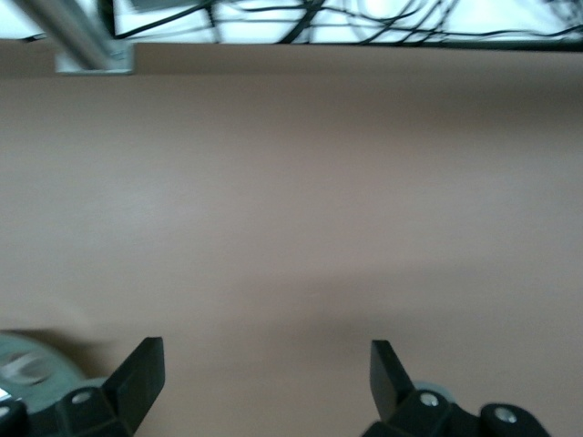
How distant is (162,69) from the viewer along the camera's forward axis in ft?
1.442

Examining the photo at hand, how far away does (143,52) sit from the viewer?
438 mm

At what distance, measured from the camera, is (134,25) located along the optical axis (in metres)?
0.438

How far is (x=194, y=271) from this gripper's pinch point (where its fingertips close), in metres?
0.287

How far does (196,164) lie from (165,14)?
0.647ft

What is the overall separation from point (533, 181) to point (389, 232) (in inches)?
8.67

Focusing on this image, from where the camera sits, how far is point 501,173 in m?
0.479

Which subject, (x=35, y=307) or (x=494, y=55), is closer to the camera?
(x=35, y=307)

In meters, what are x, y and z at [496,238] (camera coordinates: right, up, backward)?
(0.273, -0.026, -0.472)

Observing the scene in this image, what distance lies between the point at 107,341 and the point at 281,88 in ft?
1.234

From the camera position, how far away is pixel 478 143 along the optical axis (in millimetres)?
478

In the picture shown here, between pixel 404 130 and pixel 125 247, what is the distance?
38.4 cm

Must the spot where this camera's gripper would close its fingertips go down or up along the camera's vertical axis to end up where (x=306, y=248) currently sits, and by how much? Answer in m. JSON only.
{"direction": "up", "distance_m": 0.024}

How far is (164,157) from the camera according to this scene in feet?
1.421

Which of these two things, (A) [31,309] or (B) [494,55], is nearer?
(A) [31,309]

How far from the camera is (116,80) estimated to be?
1.420 feet

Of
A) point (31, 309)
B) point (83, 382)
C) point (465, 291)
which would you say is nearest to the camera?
point (83, 382)

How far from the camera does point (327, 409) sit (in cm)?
43.5

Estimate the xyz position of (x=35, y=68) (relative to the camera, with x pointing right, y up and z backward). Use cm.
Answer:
(-31.3, 18.4, -42.4)

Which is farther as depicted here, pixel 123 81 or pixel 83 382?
pixel 123 81

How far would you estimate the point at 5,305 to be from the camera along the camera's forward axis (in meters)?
0.405

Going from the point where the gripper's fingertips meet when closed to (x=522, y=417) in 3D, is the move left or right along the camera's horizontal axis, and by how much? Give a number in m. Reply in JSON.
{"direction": "right", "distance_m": 0.072}

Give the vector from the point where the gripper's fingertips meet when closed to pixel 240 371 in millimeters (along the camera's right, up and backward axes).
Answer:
(-55, -125, -264)

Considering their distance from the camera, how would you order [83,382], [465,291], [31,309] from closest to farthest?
1. [83,382]
2. [31,309]
3. [465,291]

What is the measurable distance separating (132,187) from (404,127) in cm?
35.6

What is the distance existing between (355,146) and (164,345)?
344 millimetres

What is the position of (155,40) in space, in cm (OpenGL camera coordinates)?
(-17.5, 22.7, -44.1)
